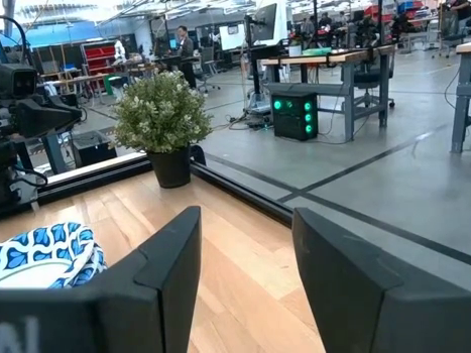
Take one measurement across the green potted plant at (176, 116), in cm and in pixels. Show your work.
True span ≈ 14.8 cm
Opposite edges: (143, 150), (199, 94)
Span in pixels = √((199 - 143)² + (150 - 94)²) = 79 px
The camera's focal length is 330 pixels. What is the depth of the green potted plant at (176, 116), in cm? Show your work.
Depth = focal length × true span / span in pixels = 330 × 14.8 / 79 = 61.8 cm
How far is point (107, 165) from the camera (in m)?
0.798
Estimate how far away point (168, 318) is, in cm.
6.4
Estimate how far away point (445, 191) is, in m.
2.226
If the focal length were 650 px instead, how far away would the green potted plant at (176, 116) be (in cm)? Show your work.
Depth = focal length × true span / span in pixels = 650 × 14.8 / 79 = 121.8 cm
